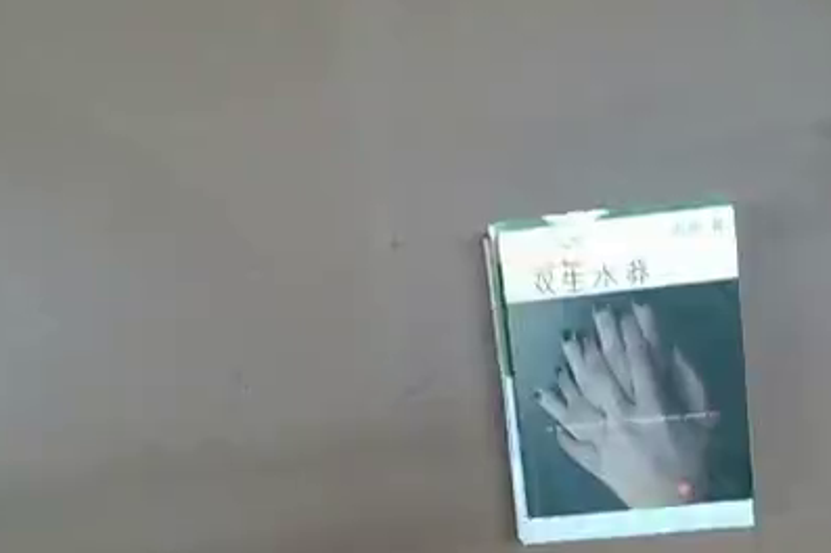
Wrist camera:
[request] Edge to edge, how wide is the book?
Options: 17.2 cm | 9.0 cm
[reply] 17.2 cm
